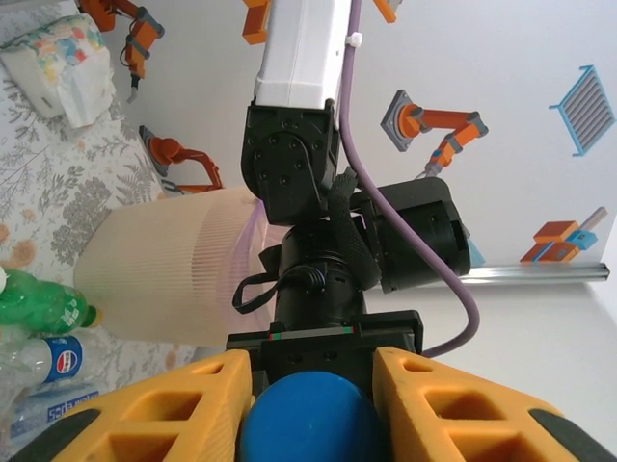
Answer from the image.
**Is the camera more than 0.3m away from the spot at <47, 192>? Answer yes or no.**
Yes

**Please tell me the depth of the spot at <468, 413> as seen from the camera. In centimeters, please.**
Approx. 7cm

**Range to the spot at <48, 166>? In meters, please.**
Approx. 0.53m

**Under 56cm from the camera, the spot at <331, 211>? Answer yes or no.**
Yes

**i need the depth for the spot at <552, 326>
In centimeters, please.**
Approx. 87cm

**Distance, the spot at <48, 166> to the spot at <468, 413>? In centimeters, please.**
Approx. 62cm

